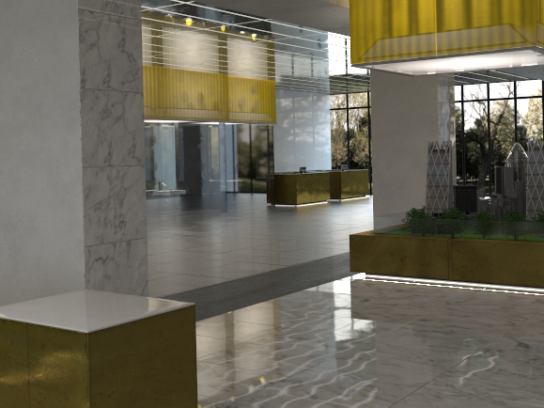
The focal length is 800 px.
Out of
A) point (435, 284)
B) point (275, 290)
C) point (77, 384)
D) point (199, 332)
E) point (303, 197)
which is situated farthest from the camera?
point (303, 197)

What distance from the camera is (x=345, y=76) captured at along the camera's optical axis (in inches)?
1540

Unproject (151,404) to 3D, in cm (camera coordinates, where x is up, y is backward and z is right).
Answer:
(-169, -685, -99)

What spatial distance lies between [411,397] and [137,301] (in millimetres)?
3132

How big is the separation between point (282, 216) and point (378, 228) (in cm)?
1596

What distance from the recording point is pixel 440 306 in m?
14.2

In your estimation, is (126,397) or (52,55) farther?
(52,55)

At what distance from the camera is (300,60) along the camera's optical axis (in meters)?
31.4

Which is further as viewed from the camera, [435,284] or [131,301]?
[435,284]

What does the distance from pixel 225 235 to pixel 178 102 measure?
26.6 ft

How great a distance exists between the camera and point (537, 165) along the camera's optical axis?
18305mm

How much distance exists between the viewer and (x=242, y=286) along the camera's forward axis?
51.9 feet

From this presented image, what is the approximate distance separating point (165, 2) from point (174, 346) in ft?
40.1

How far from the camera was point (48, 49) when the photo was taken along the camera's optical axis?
1004 centimetres

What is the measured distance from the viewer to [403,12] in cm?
1621

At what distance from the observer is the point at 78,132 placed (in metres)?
9.89

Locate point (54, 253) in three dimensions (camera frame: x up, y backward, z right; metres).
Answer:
(-0.66, -10.20, -2.73)

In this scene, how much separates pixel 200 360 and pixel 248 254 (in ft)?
35.6

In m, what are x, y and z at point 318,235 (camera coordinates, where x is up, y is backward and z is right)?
(-0.93, -25.78, 1.29)

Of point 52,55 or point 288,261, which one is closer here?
point 52,55

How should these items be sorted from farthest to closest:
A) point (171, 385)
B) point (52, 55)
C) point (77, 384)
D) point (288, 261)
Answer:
point (288, 261) > point (52, 55) > point (171, 385) > point (77, 384)

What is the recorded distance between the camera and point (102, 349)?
6248 mm

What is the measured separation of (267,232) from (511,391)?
17325mm
